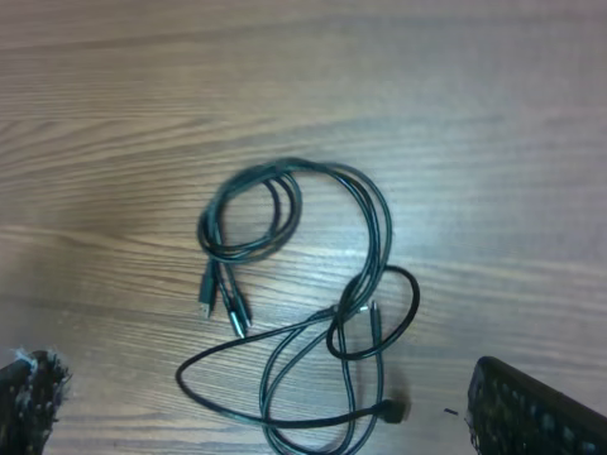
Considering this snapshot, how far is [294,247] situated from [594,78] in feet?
0.900

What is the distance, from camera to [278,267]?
0.367m

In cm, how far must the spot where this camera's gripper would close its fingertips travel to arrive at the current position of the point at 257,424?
29.4

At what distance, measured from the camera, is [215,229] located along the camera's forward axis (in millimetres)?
377

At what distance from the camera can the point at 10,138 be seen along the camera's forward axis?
439mm

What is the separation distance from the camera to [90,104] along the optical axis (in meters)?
0.423

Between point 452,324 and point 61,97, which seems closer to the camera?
point 452,324

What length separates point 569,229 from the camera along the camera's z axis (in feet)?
1.079

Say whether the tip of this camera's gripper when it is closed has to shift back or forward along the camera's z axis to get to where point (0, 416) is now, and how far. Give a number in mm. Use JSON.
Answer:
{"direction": "back", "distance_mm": 27}

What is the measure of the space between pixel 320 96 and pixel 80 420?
0.388 m

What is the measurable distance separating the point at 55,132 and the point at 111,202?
0.113m

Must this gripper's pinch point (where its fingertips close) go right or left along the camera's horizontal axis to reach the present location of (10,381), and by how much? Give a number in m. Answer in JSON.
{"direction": "left", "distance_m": 0.048}

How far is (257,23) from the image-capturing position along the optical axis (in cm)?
39.7

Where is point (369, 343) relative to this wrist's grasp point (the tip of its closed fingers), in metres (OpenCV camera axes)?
(0.062, 0.062, 0.251)

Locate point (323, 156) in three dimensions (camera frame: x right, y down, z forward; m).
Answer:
(0.017, -0.064, 0.371)

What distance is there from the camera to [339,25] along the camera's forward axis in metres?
0.381

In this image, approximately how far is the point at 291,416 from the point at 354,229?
0.169 m

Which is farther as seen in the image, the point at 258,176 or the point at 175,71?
the point at 175,71

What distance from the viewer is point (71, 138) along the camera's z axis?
42.3 centimetres

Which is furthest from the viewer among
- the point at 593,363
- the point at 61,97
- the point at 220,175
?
the point at 61,97

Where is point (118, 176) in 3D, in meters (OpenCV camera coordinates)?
(-0.190, -0.053, 0.407)

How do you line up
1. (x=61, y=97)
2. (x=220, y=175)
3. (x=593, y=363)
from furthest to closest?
1. (x=61, y=97)
2. (x=220, y=175)
3. (x=593, y=363)

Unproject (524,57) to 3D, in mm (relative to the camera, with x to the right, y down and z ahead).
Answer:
(181, -140, 349)

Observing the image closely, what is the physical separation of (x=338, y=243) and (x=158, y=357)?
19.9 cm

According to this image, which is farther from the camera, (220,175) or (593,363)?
(220,175)

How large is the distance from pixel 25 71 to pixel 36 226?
18.4cm

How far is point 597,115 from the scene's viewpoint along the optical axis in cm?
33.5
